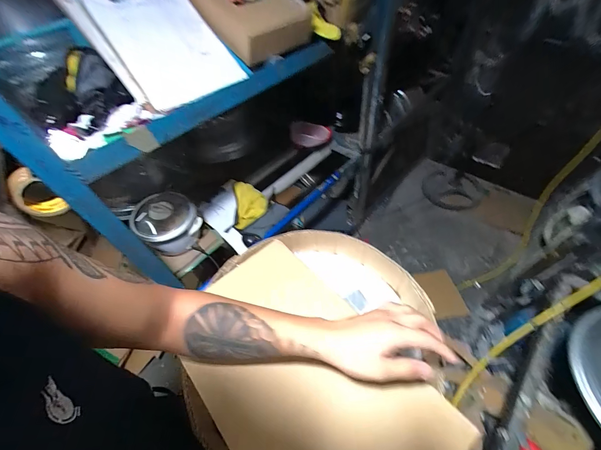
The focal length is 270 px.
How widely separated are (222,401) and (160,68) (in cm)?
82.0

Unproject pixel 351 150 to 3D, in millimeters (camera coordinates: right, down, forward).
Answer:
(263, -385, 1369)

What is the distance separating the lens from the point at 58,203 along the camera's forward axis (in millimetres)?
558

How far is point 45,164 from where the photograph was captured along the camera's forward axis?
0.424 metres

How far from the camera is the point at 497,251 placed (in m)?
1.766

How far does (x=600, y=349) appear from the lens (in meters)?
0.734

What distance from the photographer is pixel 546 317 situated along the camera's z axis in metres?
0.737

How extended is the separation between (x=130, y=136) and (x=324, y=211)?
4.951 ft

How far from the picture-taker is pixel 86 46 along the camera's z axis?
0.567m

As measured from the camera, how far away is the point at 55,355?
427 mm

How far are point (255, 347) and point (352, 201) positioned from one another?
5.079ft

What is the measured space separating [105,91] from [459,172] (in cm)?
234.5

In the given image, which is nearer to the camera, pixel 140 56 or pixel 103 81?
pixel 103 81

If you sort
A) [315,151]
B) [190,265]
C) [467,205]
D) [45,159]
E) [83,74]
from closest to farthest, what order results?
[45,159] < [83,74] < [190,265] < [315,151] < [467,205]

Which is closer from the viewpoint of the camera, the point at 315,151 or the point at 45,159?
the point at 45,159

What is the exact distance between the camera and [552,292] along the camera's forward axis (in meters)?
0.882

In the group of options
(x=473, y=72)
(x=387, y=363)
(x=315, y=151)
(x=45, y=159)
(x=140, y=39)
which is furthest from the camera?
(x=473, y=72)

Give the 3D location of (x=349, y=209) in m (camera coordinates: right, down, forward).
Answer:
(0.347, -0.108, 1.886)

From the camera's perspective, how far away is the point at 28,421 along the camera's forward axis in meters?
0.392

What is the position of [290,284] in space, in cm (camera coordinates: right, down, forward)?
(-1.9, 11.7, 52.8)

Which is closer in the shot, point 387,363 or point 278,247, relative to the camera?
point 387,363

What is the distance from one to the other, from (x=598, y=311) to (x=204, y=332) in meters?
1.103

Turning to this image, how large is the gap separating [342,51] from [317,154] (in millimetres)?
523
